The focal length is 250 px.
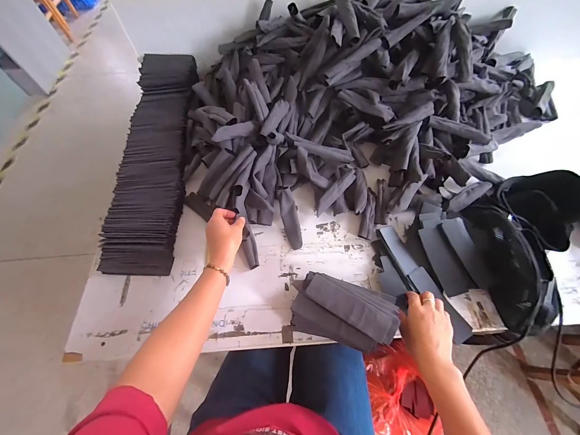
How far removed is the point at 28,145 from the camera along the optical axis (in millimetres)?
1873

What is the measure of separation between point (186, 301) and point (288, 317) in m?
0.210

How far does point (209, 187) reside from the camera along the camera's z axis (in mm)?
607

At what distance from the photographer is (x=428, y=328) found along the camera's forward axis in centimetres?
41.3

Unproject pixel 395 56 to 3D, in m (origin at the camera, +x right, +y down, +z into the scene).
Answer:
(0.283, -0.432, 0.665)

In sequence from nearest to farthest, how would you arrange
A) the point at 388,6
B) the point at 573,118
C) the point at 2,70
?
1. the point at 388,6
2. the point at 573,118
3. the point at 2,70

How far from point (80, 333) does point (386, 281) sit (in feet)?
2.063

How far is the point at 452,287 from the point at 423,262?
0.233 ft

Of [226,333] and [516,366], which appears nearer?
[226,333]

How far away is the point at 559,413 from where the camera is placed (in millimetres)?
1011

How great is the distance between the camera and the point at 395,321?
0.413 meters

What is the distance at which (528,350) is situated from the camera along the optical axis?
1.102 meters

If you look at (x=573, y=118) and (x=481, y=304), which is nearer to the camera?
(x=481, y=304)

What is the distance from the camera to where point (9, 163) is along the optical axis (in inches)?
69.80

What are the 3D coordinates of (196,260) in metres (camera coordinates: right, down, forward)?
(-0.218, 0.100, 0.583)

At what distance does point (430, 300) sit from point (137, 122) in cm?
88.1

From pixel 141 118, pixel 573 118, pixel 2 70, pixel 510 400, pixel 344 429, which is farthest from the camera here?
pixel 2 70

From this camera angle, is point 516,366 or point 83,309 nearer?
point 83,309

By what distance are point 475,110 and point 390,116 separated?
0.252 m

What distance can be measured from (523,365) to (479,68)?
127.1 centimetres

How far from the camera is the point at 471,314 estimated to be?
0.510 m

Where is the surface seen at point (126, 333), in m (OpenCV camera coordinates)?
(-0.329, 0.234, 0.499)

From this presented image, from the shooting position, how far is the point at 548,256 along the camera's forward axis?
1.877 ft
